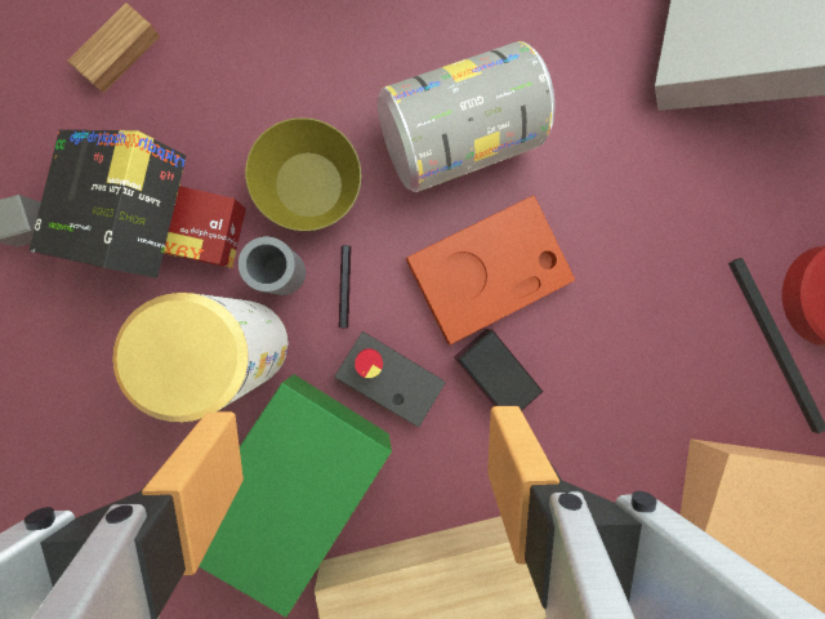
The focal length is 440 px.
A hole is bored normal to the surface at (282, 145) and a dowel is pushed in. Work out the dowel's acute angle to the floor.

about 32 deg

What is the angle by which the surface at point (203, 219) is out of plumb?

about 90 deg

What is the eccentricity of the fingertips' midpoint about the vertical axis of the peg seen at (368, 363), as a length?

about 0.4 centimeters

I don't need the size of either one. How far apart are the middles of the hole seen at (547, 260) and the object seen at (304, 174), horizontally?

about 19.8 centimeters

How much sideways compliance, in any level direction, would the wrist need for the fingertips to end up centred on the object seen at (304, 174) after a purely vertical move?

about 14.9 centimeters

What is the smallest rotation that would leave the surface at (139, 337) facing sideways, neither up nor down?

about 90 deg

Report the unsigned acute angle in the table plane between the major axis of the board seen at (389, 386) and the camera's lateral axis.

about 32 deg

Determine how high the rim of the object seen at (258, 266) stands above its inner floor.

about 5.1 centimeters

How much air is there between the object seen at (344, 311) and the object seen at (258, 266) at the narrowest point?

about 2.7 centimeters

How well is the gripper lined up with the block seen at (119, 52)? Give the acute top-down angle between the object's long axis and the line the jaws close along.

about 48 deg

